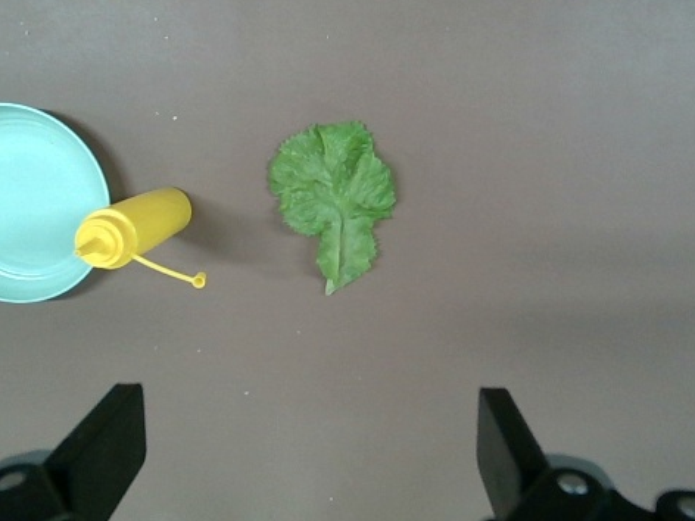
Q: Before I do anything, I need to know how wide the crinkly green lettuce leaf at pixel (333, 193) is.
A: Close to 11.0 cm.
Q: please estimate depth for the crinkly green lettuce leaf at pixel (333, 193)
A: About 54.9 cm.
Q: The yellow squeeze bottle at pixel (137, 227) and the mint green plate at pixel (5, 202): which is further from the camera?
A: The mint green plate, by depth.
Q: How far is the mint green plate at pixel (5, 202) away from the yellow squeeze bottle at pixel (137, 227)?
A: Approximately 21.4 cm.
